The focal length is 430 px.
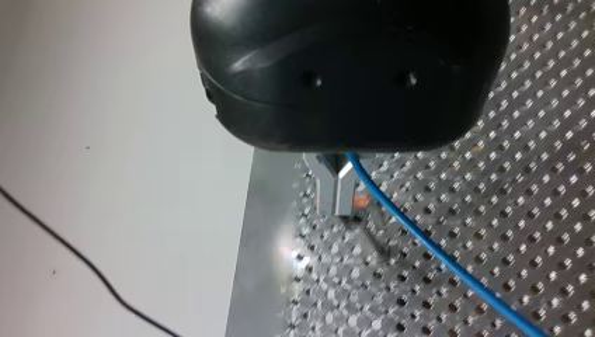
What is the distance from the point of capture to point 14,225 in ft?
1.62

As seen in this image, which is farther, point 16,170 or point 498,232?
point 16,170

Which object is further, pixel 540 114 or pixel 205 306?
pixel 205 306

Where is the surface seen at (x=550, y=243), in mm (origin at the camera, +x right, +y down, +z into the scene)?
(195, 51, 335)

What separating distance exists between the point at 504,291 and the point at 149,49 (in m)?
0.48

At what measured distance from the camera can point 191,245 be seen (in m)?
0.43

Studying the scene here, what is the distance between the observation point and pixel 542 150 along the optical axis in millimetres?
360

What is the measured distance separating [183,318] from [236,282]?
0.209 feet

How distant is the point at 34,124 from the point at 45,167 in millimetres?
70

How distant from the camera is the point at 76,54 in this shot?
0.57 meters

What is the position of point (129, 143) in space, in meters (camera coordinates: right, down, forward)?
(-0.198, -0.039, 0.495)

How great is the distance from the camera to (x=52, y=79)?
1.845 ft

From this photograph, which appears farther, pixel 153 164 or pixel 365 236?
pixel 153 164

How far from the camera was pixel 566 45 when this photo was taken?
0.39 m

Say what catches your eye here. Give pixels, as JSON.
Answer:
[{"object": "blue cable", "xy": [421, 238]}]

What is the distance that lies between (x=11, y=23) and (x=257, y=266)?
1.793ft

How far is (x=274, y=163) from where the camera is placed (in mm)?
425

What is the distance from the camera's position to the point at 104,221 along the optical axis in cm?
46.6
